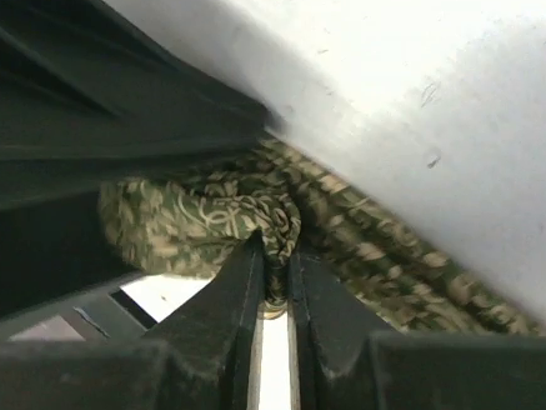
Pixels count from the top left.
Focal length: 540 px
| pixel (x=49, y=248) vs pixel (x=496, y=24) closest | pixel (x=496, y=24) |
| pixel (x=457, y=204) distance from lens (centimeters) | 11.9 |
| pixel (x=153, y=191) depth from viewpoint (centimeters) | 14.9 |
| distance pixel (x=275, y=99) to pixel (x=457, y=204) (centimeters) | 5.1 |
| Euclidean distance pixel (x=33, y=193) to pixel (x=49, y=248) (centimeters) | 5.7 |
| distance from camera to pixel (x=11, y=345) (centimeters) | 3.4 |
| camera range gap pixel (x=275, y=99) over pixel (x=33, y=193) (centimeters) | 2.4 |
